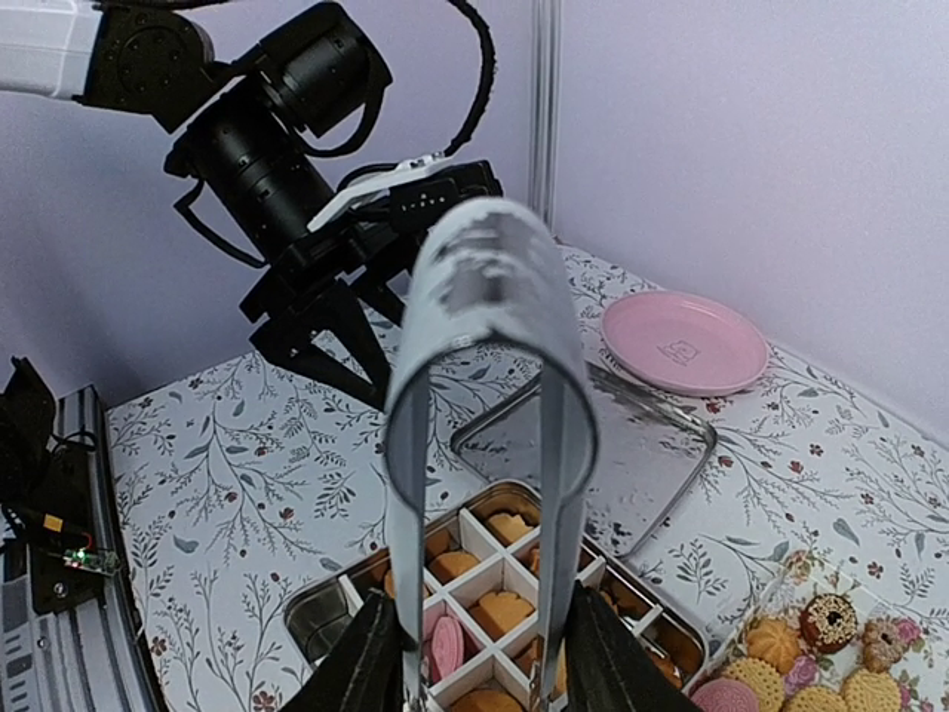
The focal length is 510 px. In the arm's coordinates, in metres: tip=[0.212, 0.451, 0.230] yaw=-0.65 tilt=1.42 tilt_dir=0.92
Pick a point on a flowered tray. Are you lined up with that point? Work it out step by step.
Flowered tray: pixel (805, 577)
Where the gripper would land, going straight down: (483, 611)
Gap right in the image ≈ 0.242 m
Gap up in the image ≈ 0.105 m
Image right, in the arm's axes = (cos(yaw), sin(yaw)) = (cos(-0.65), sin(-0.65)) = (0.796, -0.605)
Image up, in the arm's axes = (-sin(yaw), cos(yaw)) = (0.605, 0.796)
Move = gap right × image right + gap up × image up = 0.242 × (0.796, -0.605) + 0.105 × (0.605, 0.796) = (0.256, -0.063) m
Goal = tip + move = (0.212, 0.451) + (0.256, -0.063) = (0.468, 0.388) m
Length of the move = √(0.256² + (-0.063)²) = 0.264 m
Lined up (within 0.02 m)? 0.264 ≥ 0.02, so no
